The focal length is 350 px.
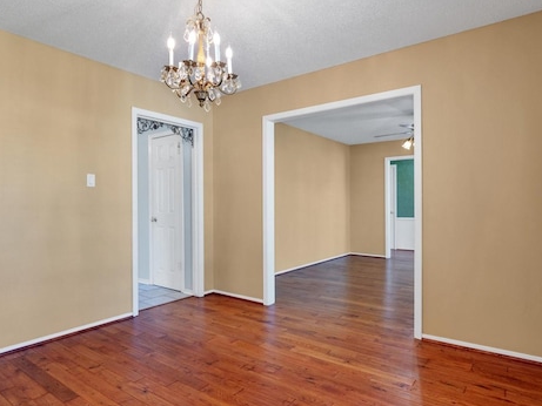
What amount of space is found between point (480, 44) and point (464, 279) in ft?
6.18

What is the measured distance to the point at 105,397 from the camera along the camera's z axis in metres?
2.11

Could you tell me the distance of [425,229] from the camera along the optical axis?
9.82ft

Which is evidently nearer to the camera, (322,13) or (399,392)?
(399,392)

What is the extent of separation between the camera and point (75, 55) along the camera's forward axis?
321cm

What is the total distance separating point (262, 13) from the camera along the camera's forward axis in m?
2.56

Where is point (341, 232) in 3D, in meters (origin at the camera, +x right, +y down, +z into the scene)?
(1.53, 0.66, 7.53)

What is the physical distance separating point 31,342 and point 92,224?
110 centimetres

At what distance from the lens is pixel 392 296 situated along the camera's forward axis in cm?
436

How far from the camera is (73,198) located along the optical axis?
10.4 feet

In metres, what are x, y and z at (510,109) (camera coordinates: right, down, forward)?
(1.80, -0.70, 2.63)

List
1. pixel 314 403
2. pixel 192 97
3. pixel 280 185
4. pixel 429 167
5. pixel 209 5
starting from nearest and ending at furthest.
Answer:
pixel 314 403, pixel 209 5, pixel 429 167, pixel 192 97, pixel 280 185

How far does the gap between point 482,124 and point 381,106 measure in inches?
75.4

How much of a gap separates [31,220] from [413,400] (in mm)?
3166

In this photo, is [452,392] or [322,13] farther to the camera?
[322,13]

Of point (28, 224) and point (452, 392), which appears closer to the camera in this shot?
point (452, 392)

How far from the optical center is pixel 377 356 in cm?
266

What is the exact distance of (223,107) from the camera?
445 cm

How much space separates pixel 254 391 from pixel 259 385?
8 centimetres

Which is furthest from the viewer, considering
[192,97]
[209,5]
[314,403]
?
[192,97]

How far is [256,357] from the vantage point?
105 inches

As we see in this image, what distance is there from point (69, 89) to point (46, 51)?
0.34 m

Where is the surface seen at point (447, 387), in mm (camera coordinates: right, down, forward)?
(1127, 1185, 2200)
